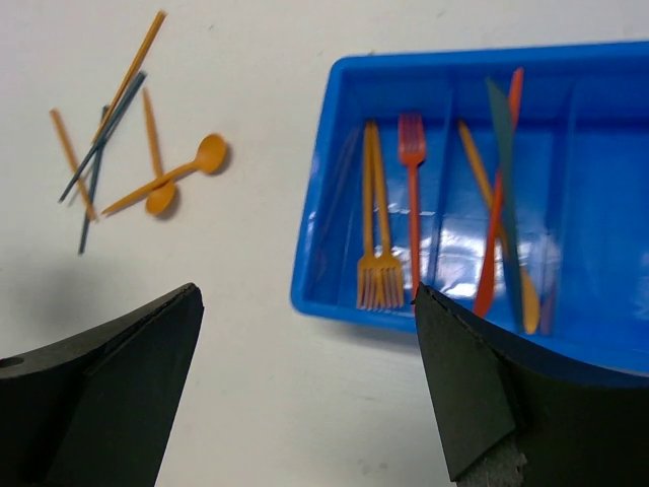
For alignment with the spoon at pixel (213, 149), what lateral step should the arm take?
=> To line the gripper up with the spoon at pixel (213, 149), it needs to move 0.114 metres left.
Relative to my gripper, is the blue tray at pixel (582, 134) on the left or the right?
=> Relative to the gripper, the blue tray at pixel (582, 134) is on the right.
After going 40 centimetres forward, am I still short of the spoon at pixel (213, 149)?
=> No
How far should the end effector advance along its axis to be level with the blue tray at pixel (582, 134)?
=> The fingertips would come level with the blue tray at pixel (582, 134) after a forward move of 0.191 metres.
